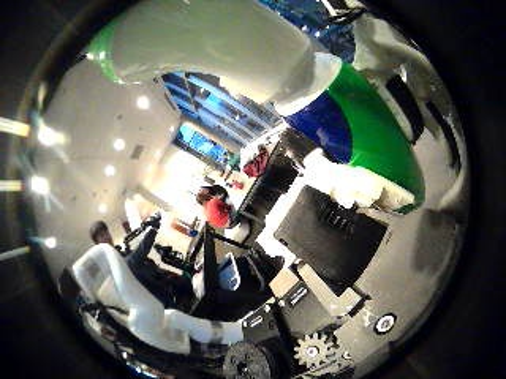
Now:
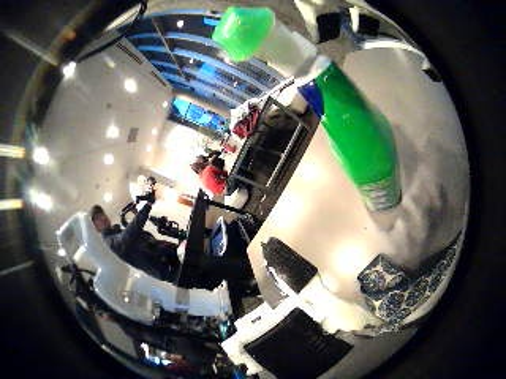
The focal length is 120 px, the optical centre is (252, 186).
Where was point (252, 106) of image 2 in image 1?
[261, 148]
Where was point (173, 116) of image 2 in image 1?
[177, 140]
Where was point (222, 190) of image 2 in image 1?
[224, 223]
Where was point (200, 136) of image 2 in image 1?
[201, 164]
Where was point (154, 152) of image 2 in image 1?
[154, 172]
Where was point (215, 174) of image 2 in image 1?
[219, 207]
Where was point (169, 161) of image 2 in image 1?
[168, 185]
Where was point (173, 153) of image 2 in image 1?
[172, 178]
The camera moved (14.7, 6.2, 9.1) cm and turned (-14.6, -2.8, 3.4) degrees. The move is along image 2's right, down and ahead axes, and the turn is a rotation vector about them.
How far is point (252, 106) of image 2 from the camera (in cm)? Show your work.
In image 1: (261, 148)
Lens distortion: too large to triangulate
Depth ≈ 126.9 cm
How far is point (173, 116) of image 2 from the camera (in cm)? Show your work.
In image 1: (177, 140)
Lens distortion: too large to triangulate
Depth ≈ 480.6 cm
